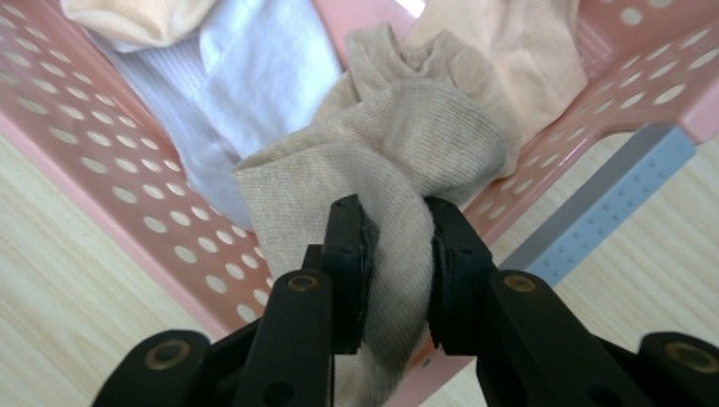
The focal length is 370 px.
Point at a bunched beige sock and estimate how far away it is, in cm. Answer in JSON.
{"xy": [397, 153], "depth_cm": 11.1}
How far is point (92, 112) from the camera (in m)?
0.157
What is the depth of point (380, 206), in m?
0.091
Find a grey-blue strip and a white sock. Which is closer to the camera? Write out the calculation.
Grey-blue strip: at (594, 204), depth ~ 11.0 cm
White sock: at (255, 51), depth ~ 16.8 cm
Depths: 11.0 < 16.8
Answer: grey-blue strip
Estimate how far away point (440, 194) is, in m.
0.111
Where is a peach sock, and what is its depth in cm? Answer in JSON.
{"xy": [524, 51], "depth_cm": 17.5}
